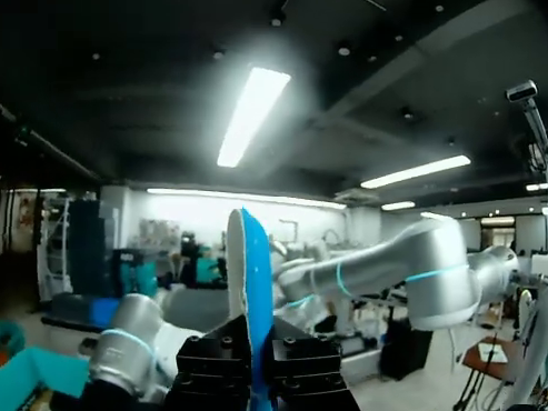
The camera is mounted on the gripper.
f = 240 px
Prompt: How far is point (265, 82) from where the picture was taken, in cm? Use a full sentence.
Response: The camera sees point (265, 82) at a depth of 162.3 centimeters.

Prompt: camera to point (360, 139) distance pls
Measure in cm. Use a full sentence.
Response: The range from the camera to point (360, 139) is 325.1 centimeters.

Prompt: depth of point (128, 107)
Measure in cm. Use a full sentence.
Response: Point (128, 107) appears at a camera distance of 250.4 centimeters.

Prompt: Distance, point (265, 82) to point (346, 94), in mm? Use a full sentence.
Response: Taking depth into account, point (265, 82) and point (346, 94) are 925 millimeters apart.

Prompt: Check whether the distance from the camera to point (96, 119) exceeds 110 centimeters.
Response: yes

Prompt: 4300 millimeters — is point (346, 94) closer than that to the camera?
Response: yes

